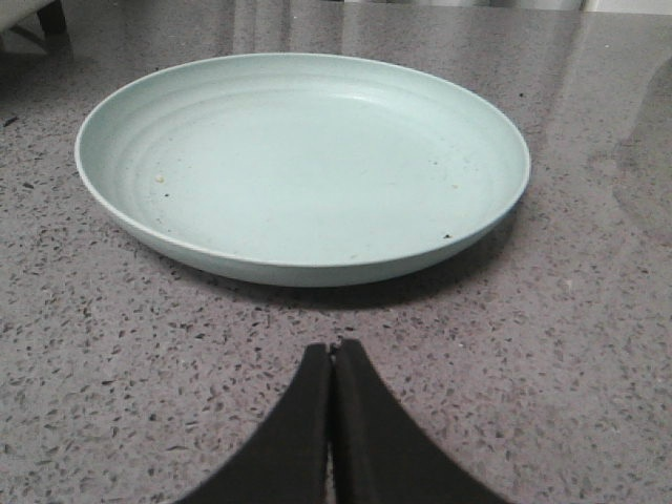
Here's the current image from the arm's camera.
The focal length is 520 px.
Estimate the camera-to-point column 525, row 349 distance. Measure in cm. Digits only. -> 17.9
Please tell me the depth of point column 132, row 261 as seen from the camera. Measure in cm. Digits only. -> 20.0
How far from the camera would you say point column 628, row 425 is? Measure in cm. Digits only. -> 15.8
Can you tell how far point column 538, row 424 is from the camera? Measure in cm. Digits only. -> 15.6
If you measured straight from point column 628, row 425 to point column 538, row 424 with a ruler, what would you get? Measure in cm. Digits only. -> 2.8
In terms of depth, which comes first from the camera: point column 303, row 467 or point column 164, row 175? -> point column 303, row 467
